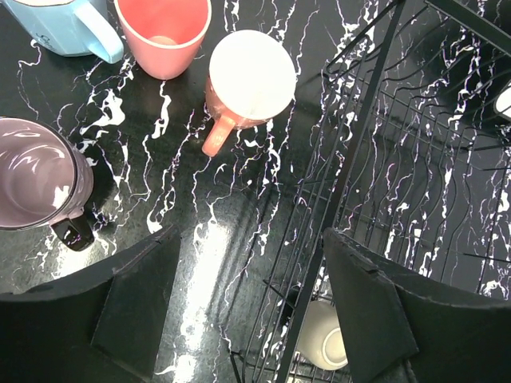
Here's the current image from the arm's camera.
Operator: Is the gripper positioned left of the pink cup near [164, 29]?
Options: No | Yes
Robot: No
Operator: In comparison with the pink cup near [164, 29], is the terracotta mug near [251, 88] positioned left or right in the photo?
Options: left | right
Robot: right
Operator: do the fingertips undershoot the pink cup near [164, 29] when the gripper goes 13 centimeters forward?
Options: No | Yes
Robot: Yes
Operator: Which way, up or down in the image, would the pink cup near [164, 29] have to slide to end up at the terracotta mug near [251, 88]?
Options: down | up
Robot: down
